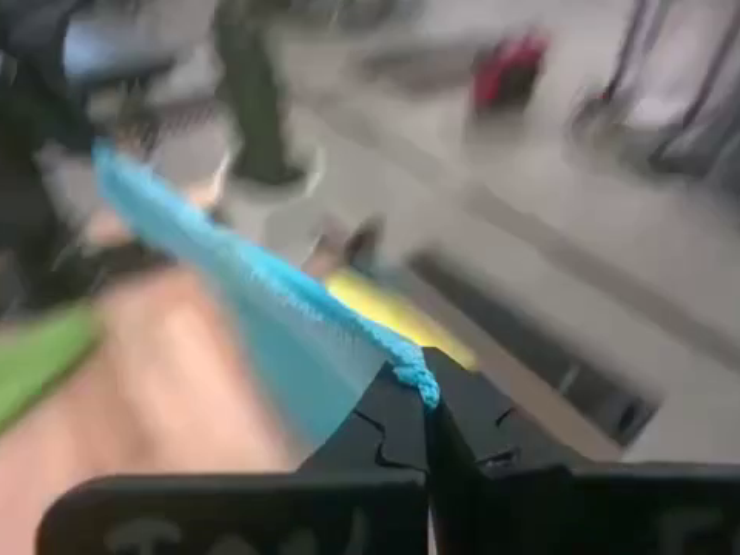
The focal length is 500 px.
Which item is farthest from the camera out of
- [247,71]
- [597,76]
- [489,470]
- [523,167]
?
[597,76]

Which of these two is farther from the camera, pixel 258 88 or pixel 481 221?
pixel 481 221

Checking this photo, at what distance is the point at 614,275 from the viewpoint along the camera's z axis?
7.012 feet

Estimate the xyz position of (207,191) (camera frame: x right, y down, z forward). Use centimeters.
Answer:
(-28.8, -15.1, 88.4)

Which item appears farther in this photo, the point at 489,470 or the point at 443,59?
the point at 443,59

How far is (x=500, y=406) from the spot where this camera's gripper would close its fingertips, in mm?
35

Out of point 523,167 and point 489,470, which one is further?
point 523,167

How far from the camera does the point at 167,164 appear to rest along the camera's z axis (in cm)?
271.2

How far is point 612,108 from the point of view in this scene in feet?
10.641

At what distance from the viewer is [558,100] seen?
141.39 inches

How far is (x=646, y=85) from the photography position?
3226 millimetres

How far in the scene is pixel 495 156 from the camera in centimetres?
296.4

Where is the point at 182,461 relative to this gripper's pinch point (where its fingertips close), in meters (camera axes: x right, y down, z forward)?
(-0.197, 0.166, 0.388)

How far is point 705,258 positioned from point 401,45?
10.677 feet

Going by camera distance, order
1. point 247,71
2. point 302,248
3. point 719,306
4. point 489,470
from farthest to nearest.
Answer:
1. point 719,306
2. point 302,248
3. point 247,71
4. point 489,470

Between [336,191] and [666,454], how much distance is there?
1824 mm

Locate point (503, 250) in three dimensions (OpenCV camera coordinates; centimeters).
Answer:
(59.7, -12.1, 225.6)

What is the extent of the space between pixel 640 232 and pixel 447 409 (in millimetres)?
2652

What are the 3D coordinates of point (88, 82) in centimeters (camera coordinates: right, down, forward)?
(-54.0, -37.4, 94.9)

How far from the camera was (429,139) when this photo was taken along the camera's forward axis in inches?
122.34

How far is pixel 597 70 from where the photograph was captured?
400.4cm

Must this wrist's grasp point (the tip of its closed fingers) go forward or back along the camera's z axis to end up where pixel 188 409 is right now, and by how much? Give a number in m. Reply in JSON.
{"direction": "forward", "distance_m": 0.436}

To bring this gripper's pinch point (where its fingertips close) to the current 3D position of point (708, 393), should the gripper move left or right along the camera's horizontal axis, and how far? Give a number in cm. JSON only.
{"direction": "right", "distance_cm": 111.3}

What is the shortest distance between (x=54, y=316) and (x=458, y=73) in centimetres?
393.6

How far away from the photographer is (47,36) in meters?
0.291

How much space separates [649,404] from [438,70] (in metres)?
3.677

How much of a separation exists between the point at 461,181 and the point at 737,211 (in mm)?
1396
